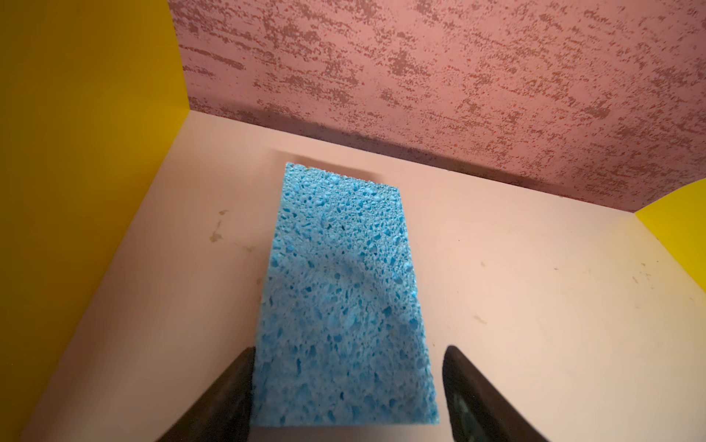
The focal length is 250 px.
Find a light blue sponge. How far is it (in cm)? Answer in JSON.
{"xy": [344, 370], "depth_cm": 8.9}
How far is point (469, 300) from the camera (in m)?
0.153
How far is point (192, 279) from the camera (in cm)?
11.1
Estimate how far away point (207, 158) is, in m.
0.153
